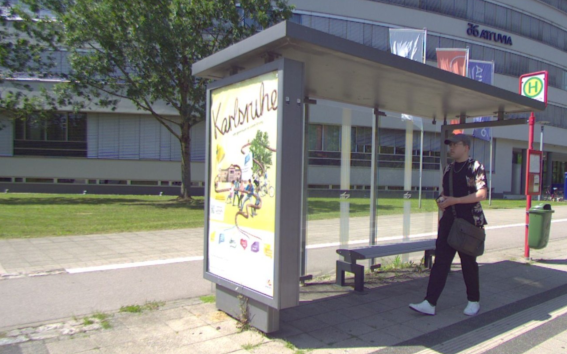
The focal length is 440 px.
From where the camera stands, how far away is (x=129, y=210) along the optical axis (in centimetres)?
1285

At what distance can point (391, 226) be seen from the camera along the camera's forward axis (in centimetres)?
1100

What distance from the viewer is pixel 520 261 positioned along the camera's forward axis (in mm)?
6745

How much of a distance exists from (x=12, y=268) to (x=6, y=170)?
24.8 metres

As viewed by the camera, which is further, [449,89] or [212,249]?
[449,89]

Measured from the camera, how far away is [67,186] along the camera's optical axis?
2694 cm

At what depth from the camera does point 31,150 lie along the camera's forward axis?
88.9ft

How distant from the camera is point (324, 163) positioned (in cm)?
2875

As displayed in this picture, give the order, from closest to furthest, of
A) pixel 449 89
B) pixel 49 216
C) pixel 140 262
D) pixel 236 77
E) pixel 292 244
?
pixel 236 77 → pixel 449 89 → pixel 140 262 → pixel 292 244 → pixel 49 216

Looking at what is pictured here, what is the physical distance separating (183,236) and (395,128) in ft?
78.2

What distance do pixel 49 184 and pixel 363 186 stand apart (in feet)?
63.5

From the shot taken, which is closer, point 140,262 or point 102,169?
point 140,262

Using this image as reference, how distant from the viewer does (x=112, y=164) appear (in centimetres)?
2702

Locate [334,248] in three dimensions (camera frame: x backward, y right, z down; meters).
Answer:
(-7.74, 0.92, 1.24)

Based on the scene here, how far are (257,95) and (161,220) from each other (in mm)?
7682

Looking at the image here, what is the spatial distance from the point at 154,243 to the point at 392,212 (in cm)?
918

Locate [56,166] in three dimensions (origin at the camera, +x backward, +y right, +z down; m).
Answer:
(-26.92, -13.31, -0.57)

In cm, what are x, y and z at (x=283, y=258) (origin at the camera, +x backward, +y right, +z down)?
(-687, 1, 123)

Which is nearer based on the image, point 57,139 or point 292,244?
point 292,244

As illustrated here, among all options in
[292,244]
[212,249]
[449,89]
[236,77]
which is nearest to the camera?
[236,77]

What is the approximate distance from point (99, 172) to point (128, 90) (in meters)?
13.6

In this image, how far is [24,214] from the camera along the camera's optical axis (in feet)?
36.3

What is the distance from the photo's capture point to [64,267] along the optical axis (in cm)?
588
